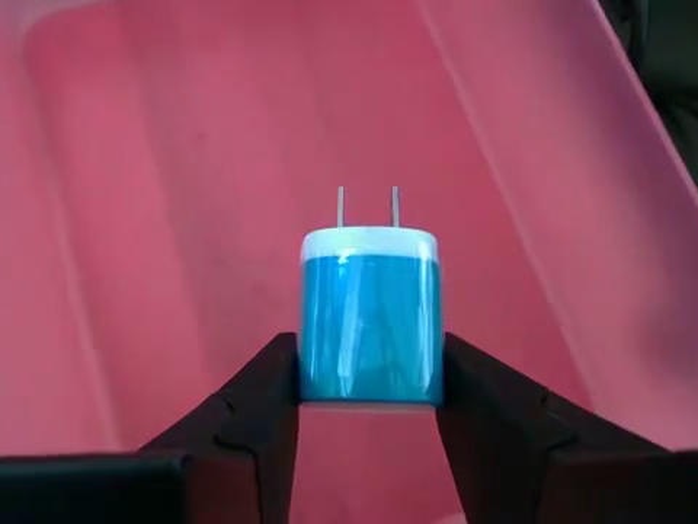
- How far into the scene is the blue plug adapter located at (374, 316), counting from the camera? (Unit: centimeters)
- 9.0 cm
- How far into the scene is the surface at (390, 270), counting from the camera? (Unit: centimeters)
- 9.3 cm
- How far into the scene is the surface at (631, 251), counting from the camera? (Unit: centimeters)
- 19.9 cm
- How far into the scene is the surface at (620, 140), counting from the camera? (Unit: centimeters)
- 20.9 cm
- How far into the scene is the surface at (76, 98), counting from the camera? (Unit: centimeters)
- 17.9 cm
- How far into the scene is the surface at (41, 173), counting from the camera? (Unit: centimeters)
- 17.0 cm
